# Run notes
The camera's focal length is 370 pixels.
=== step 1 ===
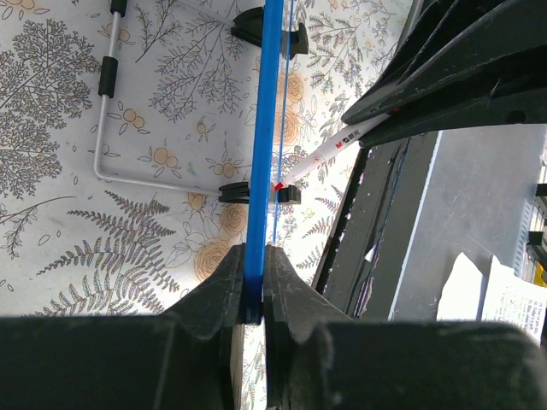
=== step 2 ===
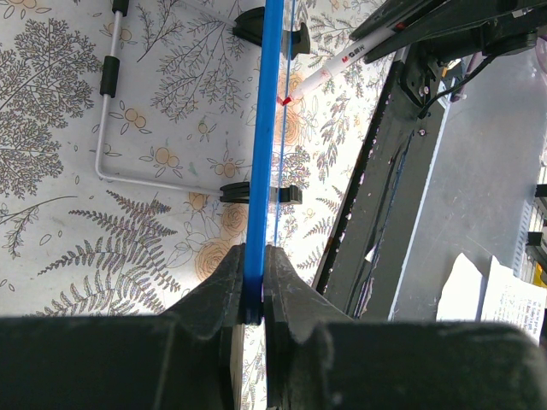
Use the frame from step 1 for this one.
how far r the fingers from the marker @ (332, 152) approx. 91mm
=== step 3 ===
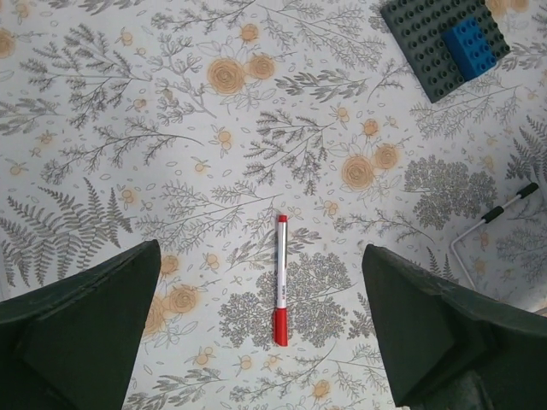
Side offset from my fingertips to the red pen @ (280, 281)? right by 20mm
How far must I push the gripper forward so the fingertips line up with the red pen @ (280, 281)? approx. 113mm
